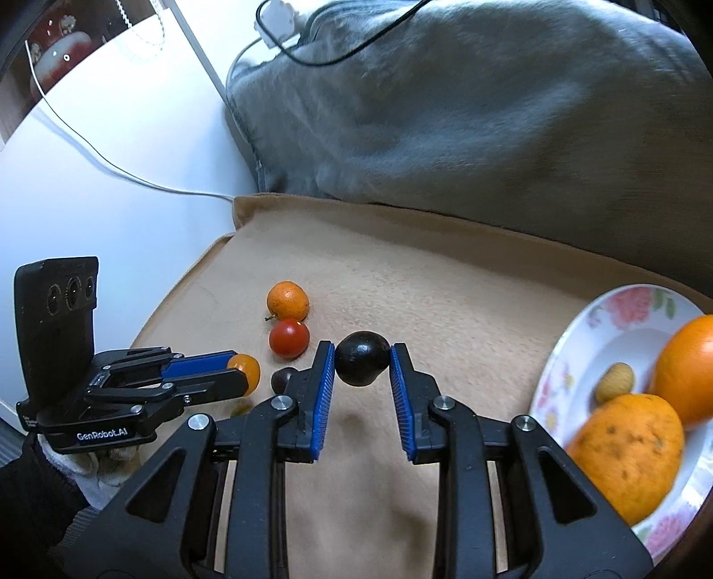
**Question:** What distance separates the flowered plate at <575, 352> from the camera? Round it.
**Answer:** Maybe 11 cm.

**Question:** Camera distance of the tan cushion at <446, 285>? Round it.
**Answer:** The depth is 20 cm.

**Question:** I need to know which is nearer the camera, the spot at pixel <226, 119> or the dark round fruit at <361, 364>.
**Answer:** The dark round fruit at <361, 364> is nearer.

**Question:** Distance from camera: which is greater, the spot at pixel <305, 459> or the spot at pixel <469, 279>?
**Answer:** The spot at pixel <469, 279> is more distant.

